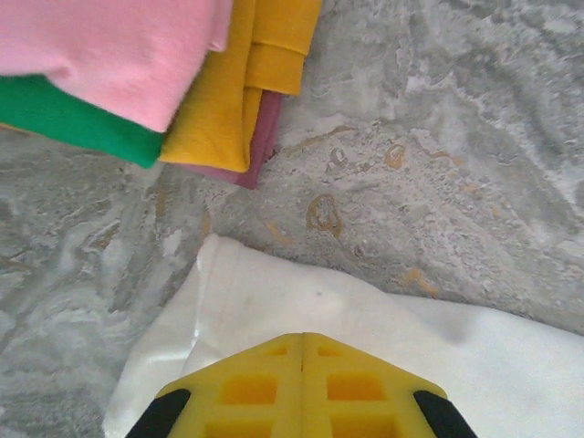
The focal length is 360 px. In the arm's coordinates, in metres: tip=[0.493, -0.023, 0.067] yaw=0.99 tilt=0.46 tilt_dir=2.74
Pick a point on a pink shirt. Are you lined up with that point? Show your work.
Pink shirt: pixel (109, 46)
Spot straight below the gripper: (309, 321)
Offset right in the picture ≈ -0.041 m
Offset up in the picture ≈ 0.073 m
Picture right, in the arm's axes = (cos(yaw), sin(yaw)) = (cos(0.99), sin(0.99)) = (0.549, 0.836)
Picture up, in the arm's axes = (-sin(yaw), cos(yaw)) = (-0.836, 0.549)
Move = offset right × picture right + offset up × picture up = -0.041 × (0.549, 0.836) + 0.073 × (-0.836, 0.549) = (-0.084, 0.006) m
Goal = tip + move = (0.493, -0.023) + (-0.084, 0.006) = (0.409, -0.017) m
Distance to move = √((-0.084)² + 0.006²) = 0.084 m
Lined up (within 0.02 m)? 0.084 ≥ 0.02, so no
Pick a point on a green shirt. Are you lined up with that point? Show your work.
Green shirt: pixel (73, 123)
Spot straight below the gripper: (309, 321)
Offset right in the picture ≈ -0.062 m
Offset up in the picture ≈ 0.061 m
Picture right, in the arm's axes = (cos(yaw), sin(yaw)) = (cos(0.99), sin(0.99)) = (0.549, 0.836)
Picture up, in the arm's axes = (-sin(yaw), cos(yaw)) = (-0.836, 0.549)
Move = offset right × picture right + offset up × picture up = -0.062 × (0.549, 0.836) + 0.061 × (-0.836, 0.549) = (-0.085, -0.018) m
Goal = tip + move = (0.493, -0.023) + (-0.085, -0.018) = (0.408, -0.041) m
Distance to move = √((-0.085)² + (-0.018)²) = 0.087 m
Lined up (within 0.02 m)? 0.087 ≥ 0.02, so no
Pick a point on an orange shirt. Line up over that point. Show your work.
Orange shirt: pixel (237, 82)
Spot straight below the gripper: (309, 321)
Offset right in the picture ≈ -0.020 m
Offset up in the picture ≈ 0.076 m
Picture right, in the arm's axes = (cos(yaw), sin(yaw)) = (cos(0.99), sin(0.99)) = (0.549, 0.836)
Picture up, in the arm's axes = (-sin(yaw), cos(yaw)) = (-0.836, 0.549)
Move = offset right × picture right + offset up × picture up = -0.020 × (0.549, 0.836) + 0.076 × (-0.836, 0.549) = (-0.075, 0.025) m
Goal = tip + move = (0.493, -0.023) + (-0.075, 0.025) = (0.418, 0.002) m
Distance to move = √((-0.075)² + 0.025²) = 0.079 m
Lined up before moving (within 0.02 m)? 0.079 ≥ 0.02, so no
